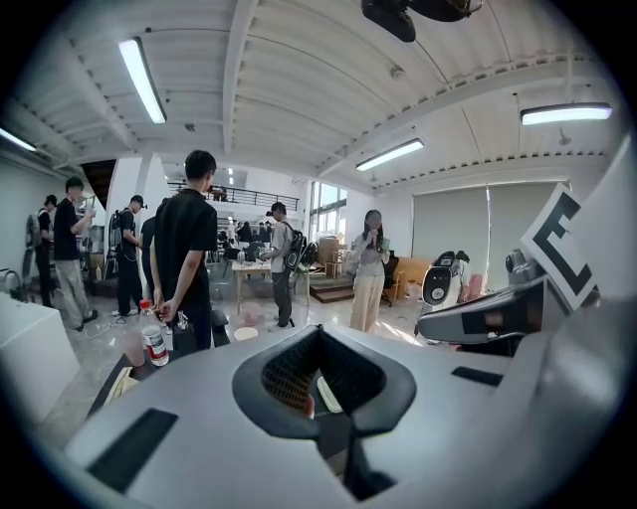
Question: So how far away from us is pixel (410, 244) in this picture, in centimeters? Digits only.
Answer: 346.9

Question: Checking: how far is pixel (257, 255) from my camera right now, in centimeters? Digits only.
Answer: 269.9

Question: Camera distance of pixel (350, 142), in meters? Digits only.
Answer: 2.224

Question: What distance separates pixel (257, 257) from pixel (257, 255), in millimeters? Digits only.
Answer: 37

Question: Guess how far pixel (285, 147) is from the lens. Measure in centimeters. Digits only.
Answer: 238.6

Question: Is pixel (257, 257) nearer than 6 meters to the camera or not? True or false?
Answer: True.

